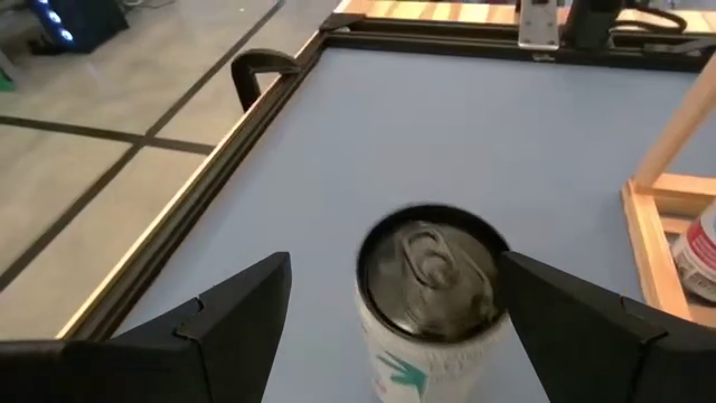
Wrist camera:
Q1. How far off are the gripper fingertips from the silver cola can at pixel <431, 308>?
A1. about 24 mm

